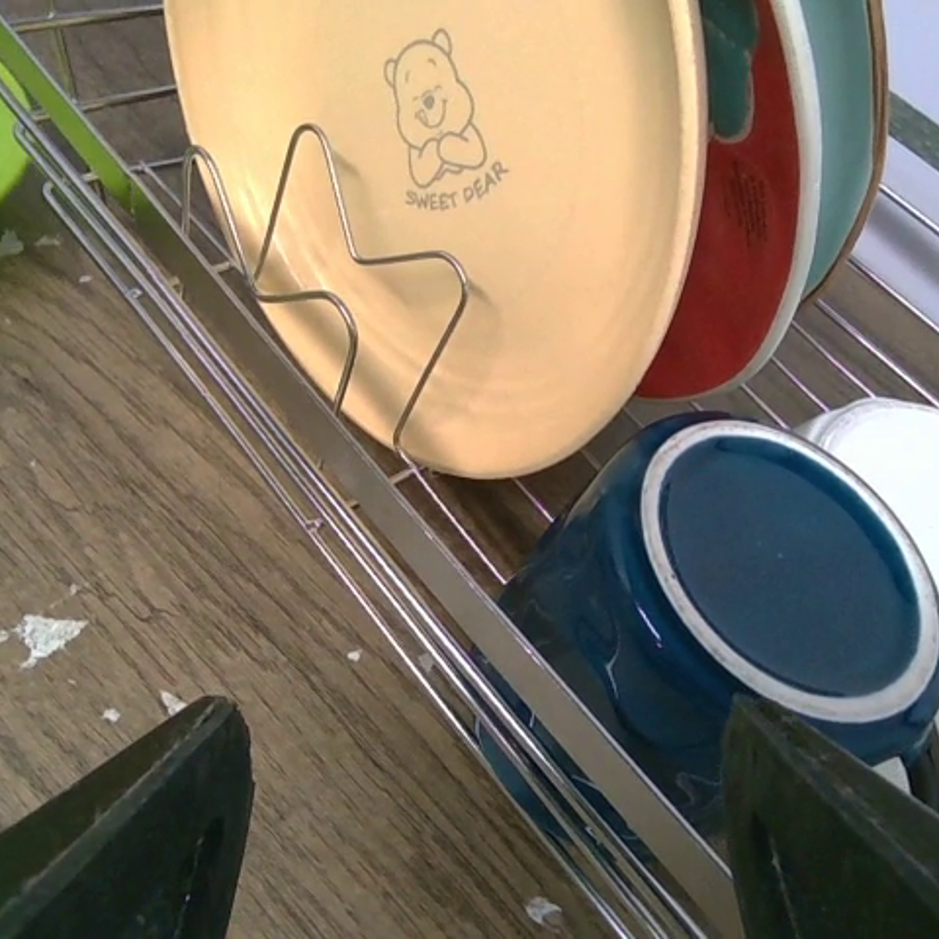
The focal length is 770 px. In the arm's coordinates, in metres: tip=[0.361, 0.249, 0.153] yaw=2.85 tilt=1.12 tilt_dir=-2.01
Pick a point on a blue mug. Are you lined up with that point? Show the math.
Blue mug: at (724, 566)
Spot straight below the gripper: (342, 905)
Error right in the picture ≈ 0.054 m
Error up in the picture ≈ 0.046 m
Picture right, in the arm's axes = (cos(yaw), sin(yaw)) = (cos(2.85), sin(2.85)) = (-0.958, 0.287)
Picture up, in the arm's axes = (-sin(yaw), cos(yaw)) = (-0.287, -0.958)
Move = error right * picture right + error up * picture up = 0.054 * (-0.958, 0.287) + 0.046 * (-0.287, -0.958) = (-0.065, -0.029) m
Target = tip + move = (0.361, 0.249) + (-0.065, -0.029) = (0.296, 0.220) m
Distance to move = sqrt((-0.065)^2 + (-0.029)^2) = 0.071 m
Lined up (within 0.02 m)? 0.071 >= 0.02, so no
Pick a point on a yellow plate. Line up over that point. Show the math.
Yellow plate: at (521, 137)
Spot straight below the gripper: (342, 905)
Error right in the picture ≈ 0.010 m
Error up in the picture ≈ 0.151 m
Picture right, in the arm's axes = (cos(yaw), sin(yaw)) = (cos(2.85), sin(2.85)) = (-0.958, 0.287)
Picture up, in the arm's axes = (-sin(yaw), cos(yaw)) = (-0.287, -0.958)
Move = error right * picture right + error up * picture up = 0.010 * (-0.958, 0.287) + 0.151 * (-0.287, -0.958) = (-0.053, -0.142) m
Target = tip + move = (0.361, 0.249) + (-0.053, -0.142) = (0.308, 0.107) m
Distance to move = sqrt((-0.053)^2 + (-0.142)^2) = 0.152 m
Already lined up (within 0.02 m)? 0.152 >= 0.02, so no
